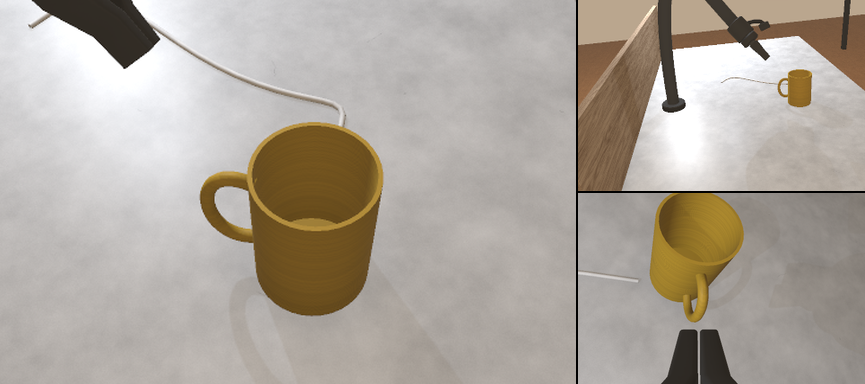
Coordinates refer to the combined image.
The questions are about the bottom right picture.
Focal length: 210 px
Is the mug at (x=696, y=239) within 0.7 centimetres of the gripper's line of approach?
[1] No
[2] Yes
1
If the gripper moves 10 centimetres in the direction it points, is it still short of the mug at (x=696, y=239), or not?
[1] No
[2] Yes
2
